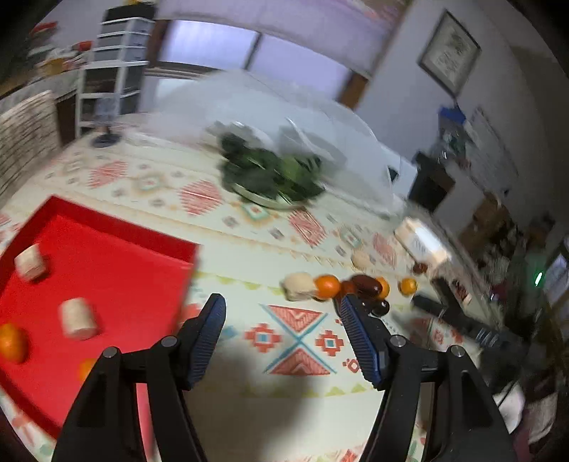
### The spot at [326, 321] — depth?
24.3 cm

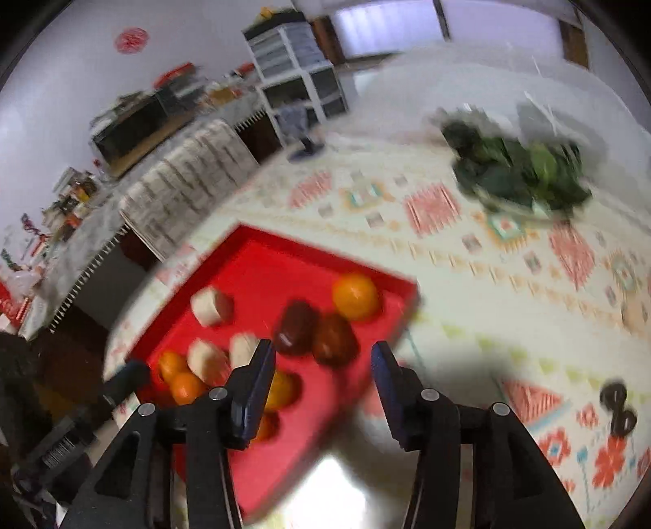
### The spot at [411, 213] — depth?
26.2 cm

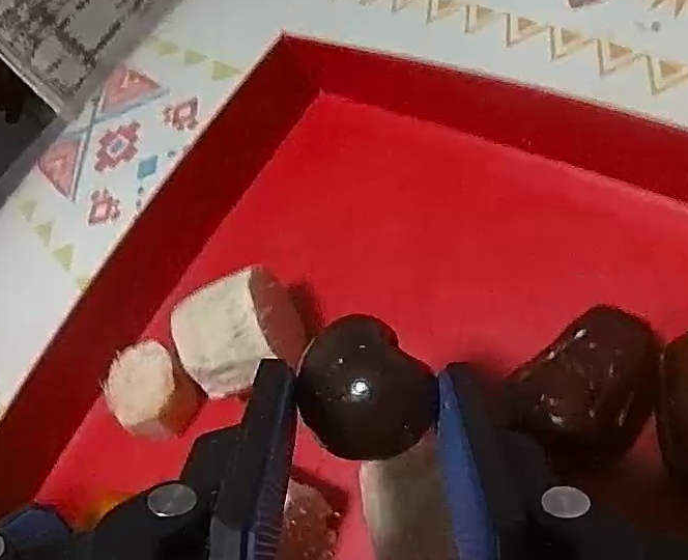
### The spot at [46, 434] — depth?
21.6 cm

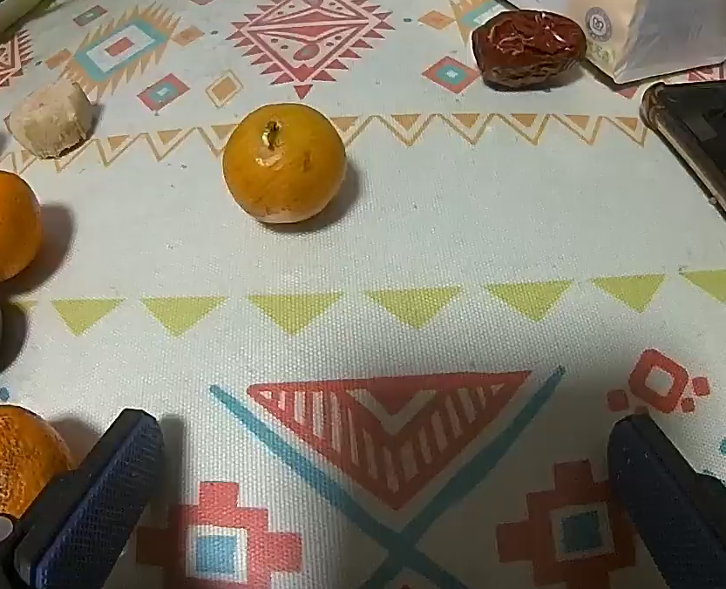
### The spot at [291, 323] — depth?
13.2 cm

